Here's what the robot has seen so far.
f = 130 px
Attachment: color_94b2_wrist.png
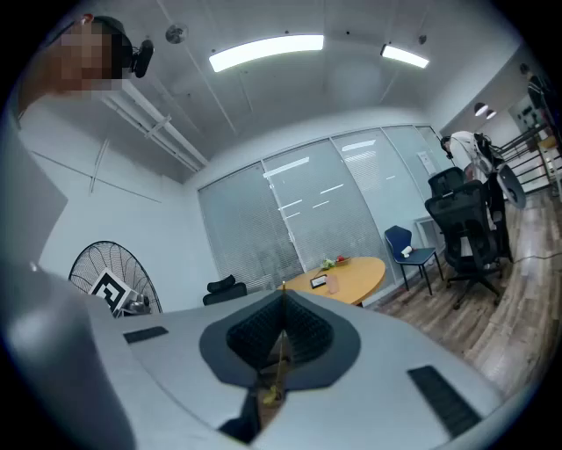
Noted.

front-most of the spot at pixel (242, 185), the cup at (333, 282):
the cup at (333, 282)
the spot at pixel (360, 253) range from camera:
1.5 m
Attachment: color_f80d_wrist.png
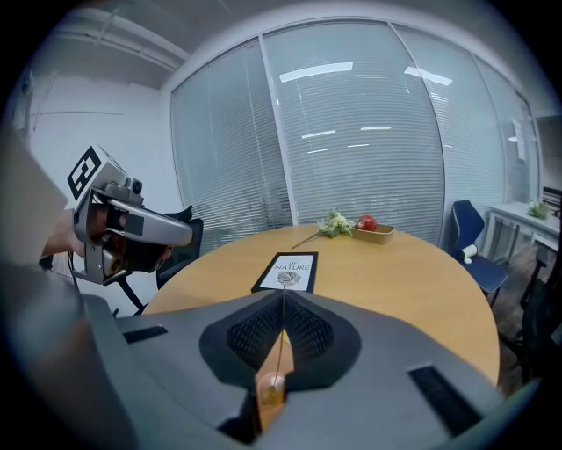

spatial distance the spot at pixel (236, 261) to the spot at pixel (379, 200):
0.9 m
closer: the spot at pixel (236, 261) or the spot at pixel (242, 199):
the spot at pixel (236, 261)
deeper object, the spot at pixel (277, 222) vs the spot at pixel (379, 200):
the spot at pixel (277, 222)
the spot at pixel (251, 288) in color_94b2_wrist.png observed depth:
1.6 m
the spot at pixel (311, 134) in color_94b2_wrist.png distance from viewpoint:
1.8 m
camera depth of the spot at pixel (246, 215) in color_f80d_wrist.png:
1.0 m
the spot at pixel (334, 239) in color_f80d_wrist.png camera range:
0.6 m
